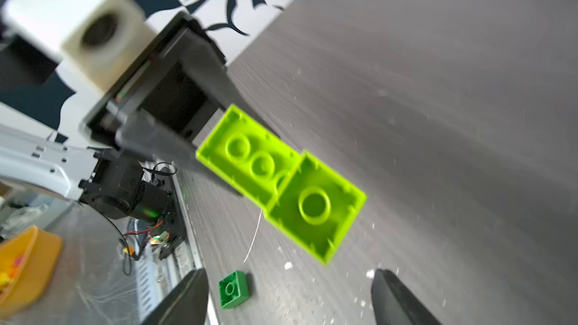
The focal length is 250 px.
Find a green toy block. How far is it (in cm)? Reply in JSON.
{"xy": [313, 211], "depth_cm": 11.9}
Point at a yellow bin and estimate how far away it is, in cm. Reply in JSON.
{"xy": [39, 245], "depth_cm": 55.7}
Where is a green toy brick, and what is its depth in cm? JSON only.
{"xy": [247, 156], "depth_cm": 13.1}
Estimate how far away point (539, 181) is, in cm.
24.5
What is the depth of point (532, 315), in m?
0.203
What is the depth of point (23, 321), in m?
0.534
